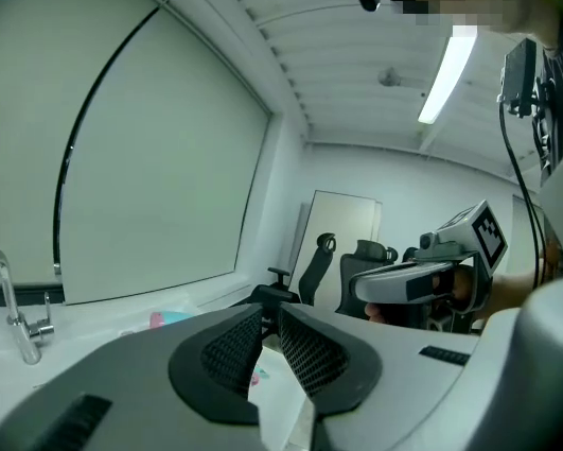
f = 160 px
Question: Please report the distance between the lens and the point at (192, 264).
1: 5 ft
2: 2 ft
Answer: 1: 5 ft

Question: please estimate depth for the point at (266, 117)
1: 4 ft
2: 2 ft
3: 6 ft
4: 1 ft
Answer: 3: 6 ft

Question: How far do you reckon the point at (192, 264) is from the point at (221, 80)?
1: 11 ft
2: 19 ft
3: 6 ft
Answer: 3: 6 ft

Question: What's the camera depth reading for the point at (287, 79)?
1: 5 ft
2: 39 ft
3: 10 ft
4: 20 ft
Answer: 1: 5 ft

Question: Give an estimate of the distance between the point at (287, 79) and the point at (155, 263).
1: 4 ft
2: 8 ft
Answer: 2: 8 ft

